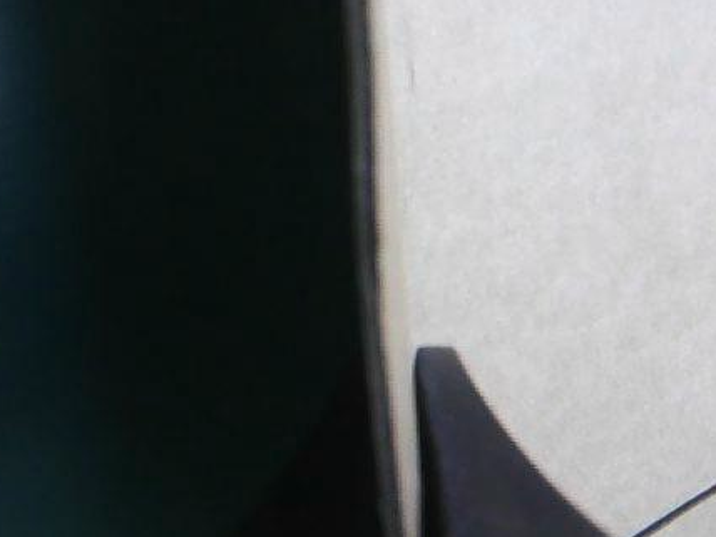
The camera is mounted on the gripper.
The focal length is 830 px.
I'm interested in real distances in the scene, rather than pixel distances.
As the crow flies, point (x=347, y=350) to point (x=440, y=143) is 46 millimeters.
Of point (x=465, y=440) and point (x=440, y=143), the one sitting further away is point (x=440, y=143).
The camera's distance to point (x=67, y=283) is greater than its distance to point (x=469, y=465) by 48 millimeters.
